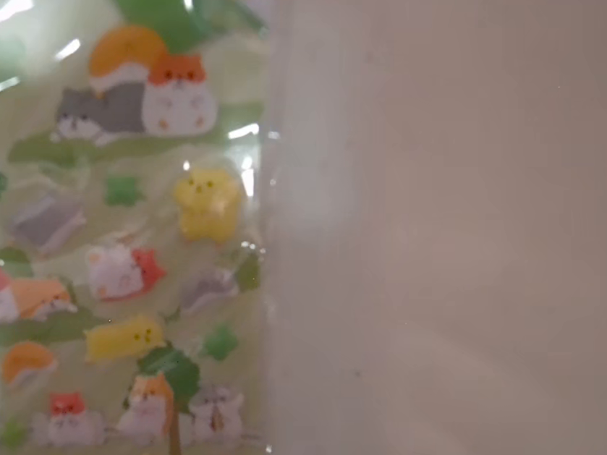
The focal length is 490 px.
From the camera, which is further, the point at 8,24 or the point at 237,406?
the point at 237,406

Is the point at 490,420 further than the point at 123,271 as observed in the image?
Yes

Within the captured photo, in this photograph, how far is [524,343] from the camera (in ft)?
0.36

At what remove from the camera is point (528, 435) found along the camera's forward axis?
0.365 feet

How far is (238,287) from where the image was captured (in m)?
0.09

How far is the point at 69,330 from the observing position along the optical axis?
0.08 meters

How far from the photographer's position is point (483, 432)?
109 millimetres

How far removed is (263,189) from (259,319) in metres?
0.02

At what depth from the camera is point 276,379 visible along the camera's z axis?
0.312 ft

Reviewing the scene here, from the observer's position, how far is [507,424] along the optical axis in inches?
4.33

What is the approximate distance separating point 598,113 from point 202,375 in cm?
8.2

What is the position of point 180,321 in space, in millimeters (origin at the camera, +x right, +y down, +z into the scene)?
(-23, 16, 87)

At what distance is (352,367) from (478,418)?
0.091 ft

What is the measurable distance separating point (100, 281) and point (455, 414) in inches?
2.91

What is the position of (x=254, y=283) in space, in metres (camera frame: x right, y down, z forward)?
(-0.010, 0.010, 0.091)

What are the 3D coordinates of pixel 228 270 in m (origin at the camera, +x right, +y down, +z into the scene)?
(-0.014, 0.007, 0.089)

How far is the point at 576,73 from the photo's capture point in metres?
0.10

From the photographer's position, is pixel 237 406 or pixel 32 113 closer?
pixel 32 113

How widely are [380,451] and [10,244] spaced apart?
3.20 inches

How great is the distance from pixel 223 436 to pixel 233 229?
38 millimetres

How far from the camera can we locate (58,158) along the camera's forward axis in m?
0.07
